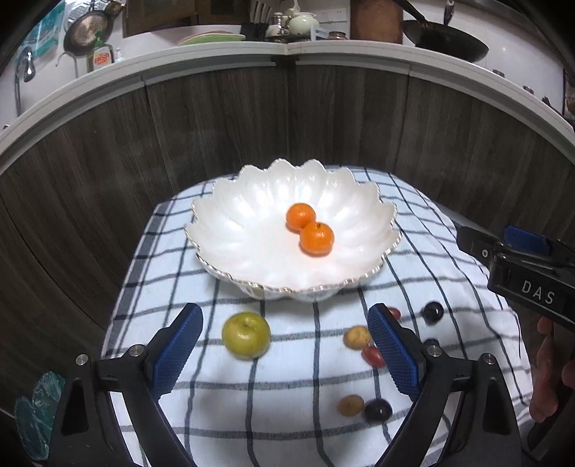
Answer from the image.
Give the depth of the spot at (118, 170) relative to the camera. Estimated at 35.6 centimetres.
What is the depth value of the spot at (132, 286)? Maybe 26.5 centimetres.
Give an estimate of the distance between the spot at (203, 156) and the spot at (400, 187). That's roughly 48.7 centimetres.
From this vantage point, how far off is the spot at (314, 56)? About 45.5 centimetres.
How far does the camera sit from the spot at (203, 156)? It's about 51.5 centimetres away.
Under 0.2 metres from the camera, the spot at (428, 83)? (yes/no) no
